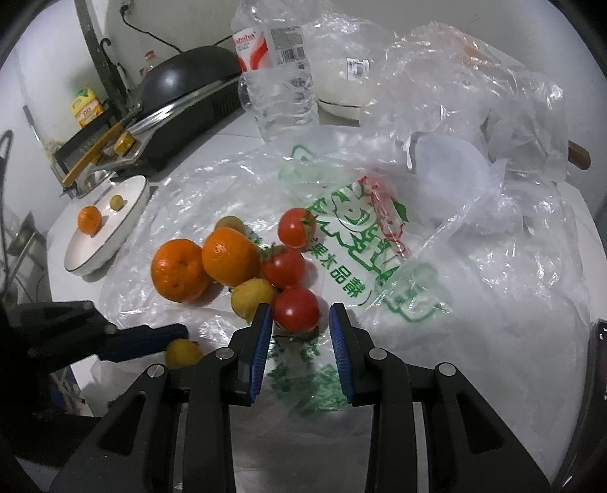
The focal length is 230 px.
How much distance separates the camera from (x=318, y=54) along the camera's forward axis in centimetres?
23.1

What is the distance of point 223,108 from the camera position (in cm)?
41.0

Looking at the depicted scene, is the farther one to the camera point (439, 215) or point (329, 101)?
point (329, 101)

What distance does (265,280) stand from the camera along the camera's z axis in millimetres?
135

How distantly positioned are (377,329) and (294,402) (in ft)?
0.198

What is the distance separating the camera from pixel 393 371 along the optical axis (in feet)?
0.219

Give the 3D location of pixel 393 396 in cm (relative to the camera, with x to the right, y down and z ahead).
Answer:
(2.8, 4.5, 5.6)

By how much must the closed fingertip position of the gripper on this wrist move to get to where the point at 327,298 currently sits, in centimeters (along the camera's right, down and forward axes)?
(1.6, -0.6, 1.1)

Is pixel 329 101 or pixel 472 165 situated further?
pixel 329 101

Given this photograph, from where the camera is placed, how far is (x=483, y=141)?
0.100 m

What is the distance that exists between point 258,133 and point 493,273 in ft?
1.137

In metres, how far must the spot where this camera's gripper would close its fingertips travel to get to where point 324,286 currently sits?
0.025

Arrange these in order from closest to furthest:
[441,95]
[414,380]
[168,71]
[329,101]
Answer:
[414,380], [441,95], [329,101], [168,71]

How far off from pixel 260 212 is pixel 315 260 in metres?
0.066

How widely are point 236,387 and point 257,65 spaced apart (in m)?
0.238

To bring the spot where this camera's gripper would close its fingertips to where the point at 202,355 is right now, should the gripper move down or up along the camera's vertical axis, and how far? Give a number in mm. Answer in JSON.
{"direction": "down", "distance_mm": 25}

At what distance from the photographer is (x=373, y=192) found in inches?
5.82

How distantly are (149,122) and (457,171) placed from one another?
0.468 meters

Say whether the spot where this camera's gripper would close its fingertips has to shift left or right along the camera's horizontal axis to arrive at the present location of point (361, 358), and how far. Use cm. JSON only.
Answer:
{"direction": "right", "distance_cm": 2.1}

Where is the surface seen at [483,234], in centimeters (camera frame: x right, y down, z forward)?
(11.2, -0.8, 11.0)

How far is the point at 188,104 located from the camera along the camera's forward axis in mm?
304

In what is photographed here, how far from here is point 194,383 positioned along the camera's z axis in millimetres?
60

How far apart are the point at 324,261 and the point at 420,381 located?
4.07 inches

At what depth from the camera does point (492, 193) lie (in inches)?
3.97

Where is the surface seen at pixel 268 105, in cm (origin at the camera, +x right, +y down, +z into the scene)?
(-3.2, -14.4, 20.4)

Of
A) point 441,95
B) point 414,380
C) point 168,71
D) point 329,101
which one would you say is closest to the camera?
point 414,380
